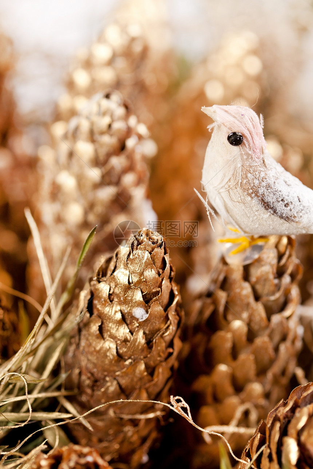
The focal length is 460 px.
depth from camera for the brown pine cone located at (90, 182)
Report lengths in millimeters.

202 mm

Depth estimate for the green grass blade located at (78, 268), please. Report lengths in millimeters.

164 mm

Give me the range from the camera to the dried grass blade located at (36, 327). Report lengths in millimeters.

156 mm

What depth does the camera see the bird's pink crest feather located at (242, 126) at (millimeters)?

149 mm

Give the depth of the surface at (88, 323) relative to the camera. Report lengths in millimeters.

162 mm

